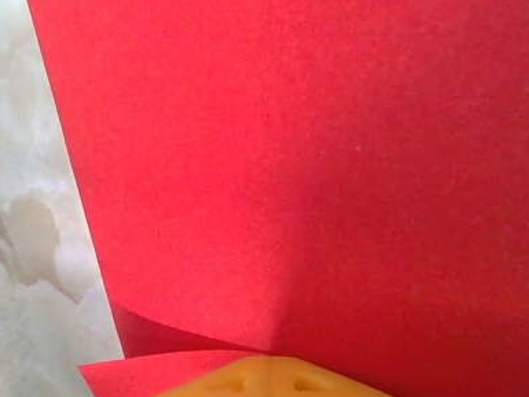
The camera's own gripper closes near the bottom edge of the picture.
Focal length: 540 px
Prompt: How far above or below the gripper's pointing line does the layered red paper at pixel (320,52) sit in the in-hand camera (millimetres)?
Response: Up 56mm.

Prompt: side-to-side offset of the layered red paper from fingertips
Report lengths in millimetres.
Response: Right 6mm.

